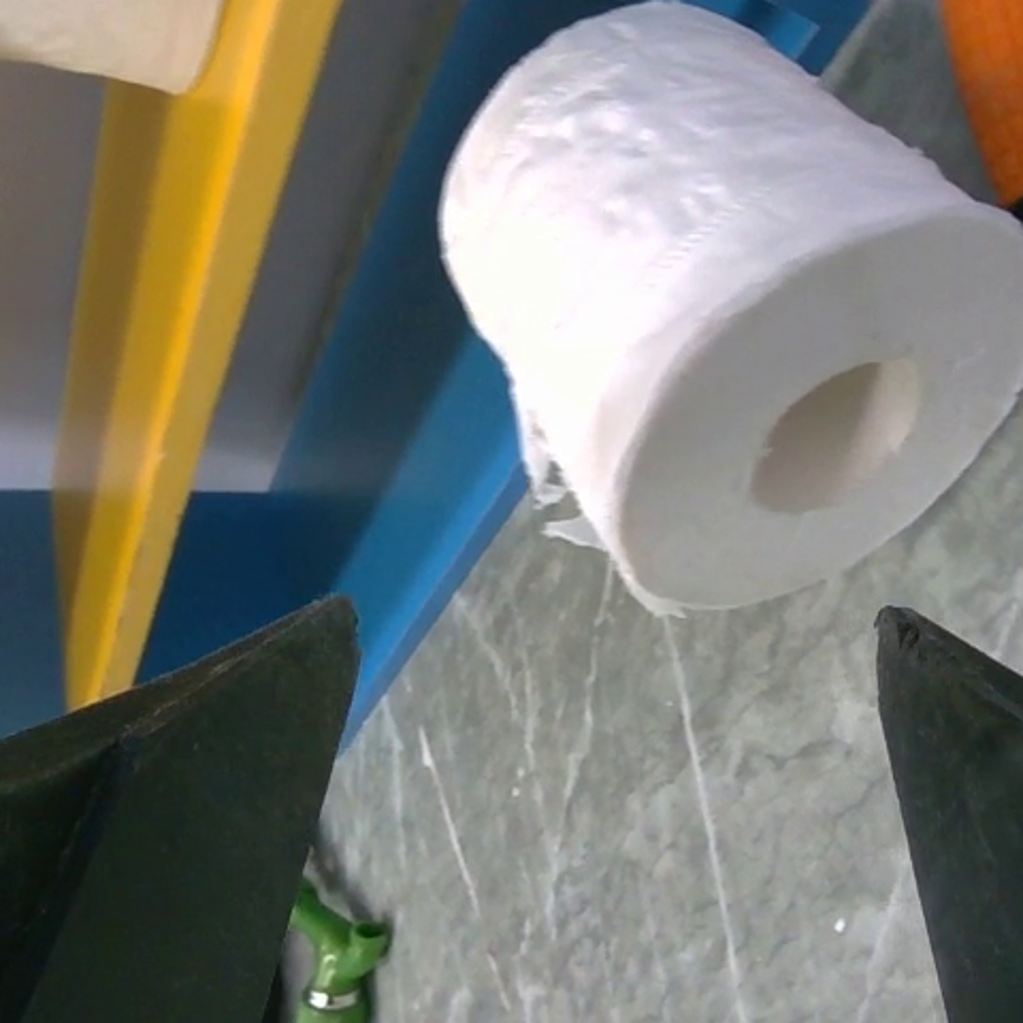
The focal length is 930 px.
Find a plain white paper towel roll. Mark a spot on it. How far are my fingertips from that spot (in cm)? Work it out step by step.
Where the fingertips would meet: at (609, 623), depth ≈ 14.9 cm
Plain white paper towel roll: at (757, 303), depth ≈ 15.1 cm
Forward = object depth - fingertip depth = 15.1 - 14.9 = 0.2 cm
Right of the fingertips ≈ 2.4 cm
Down from the fingertips ≈ -5.2 cm
Distance = sqrt(forward^2 + right^2 + down^2) = sqrt(0.2^2 + 2.4^2 + (-5.2)^2) = 5.7 cm
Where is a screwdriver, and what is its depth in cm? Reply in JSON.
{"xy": [1021, 47], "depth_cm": 18.7}
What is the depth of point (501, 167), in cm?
20.2
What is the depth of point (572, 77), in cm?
19.7
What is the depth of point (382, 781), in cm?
51.6
